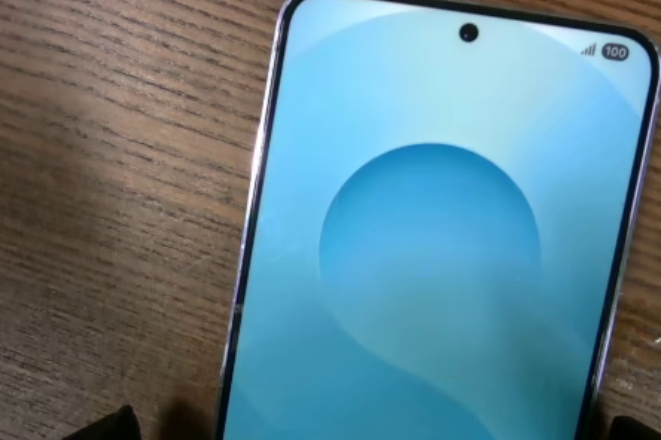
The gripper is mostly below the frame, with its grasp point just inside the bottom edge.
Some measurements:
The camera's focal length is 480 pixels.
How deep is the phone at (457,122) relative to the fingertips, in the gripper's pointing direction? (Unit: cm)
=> 2.2cm.
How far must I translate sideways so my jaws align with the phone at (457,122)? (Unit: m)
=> 0.016m to the right.
